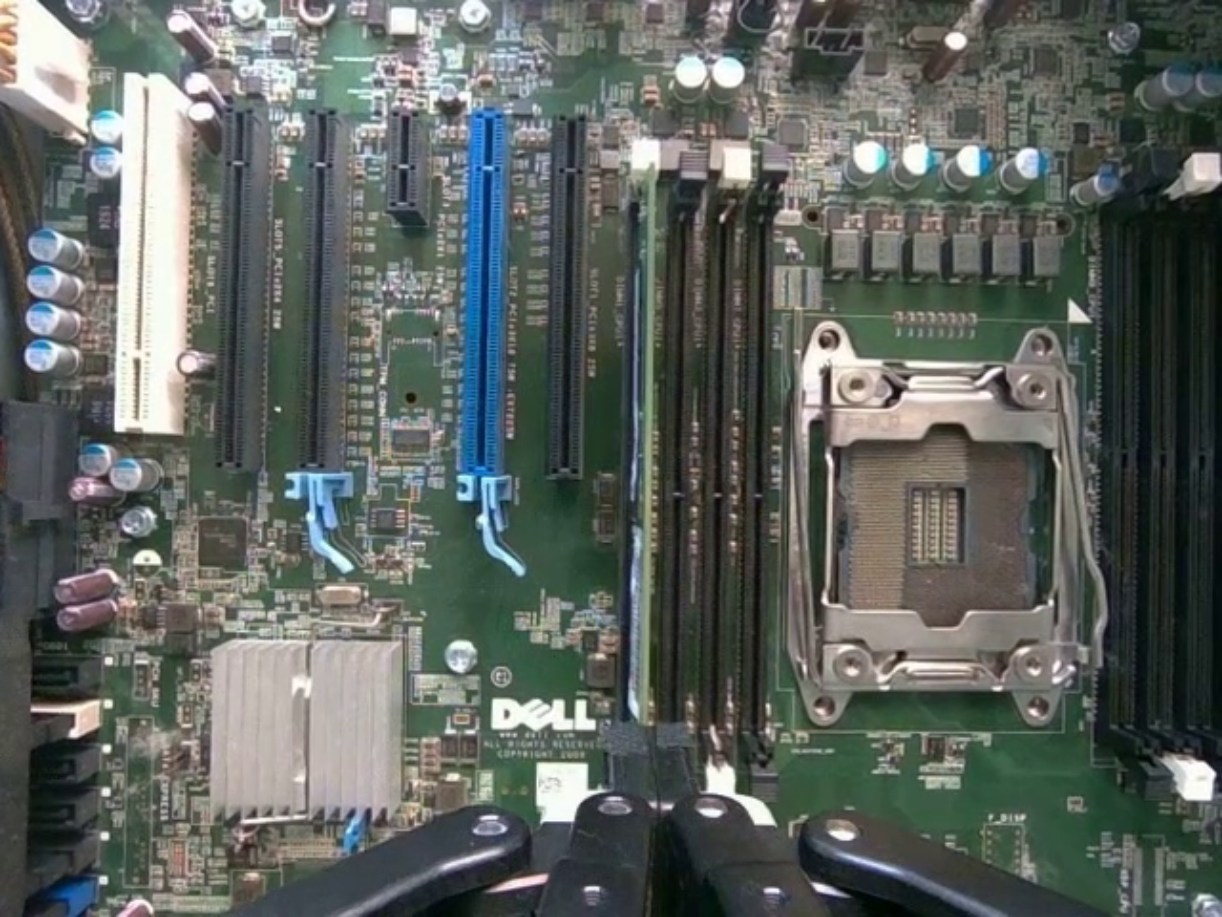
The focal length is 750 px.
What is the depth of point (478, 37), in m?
0.196
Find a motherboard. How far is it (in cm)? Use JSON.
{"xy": [541, 373], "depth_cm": 19.4}
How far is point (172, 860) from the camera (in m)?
0.190
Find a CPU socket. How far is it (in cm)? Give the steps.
Location: (936, 526)
Opposite edges: (937, 363), (937, 690)
Size in the image = 690 - 363 = 327 px
True size: about 8.4 cm
Depth = focal length * true size / size in the image = 750 * 8.4 / 327 = 19.3 cm
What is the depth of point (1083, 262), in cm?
19.8
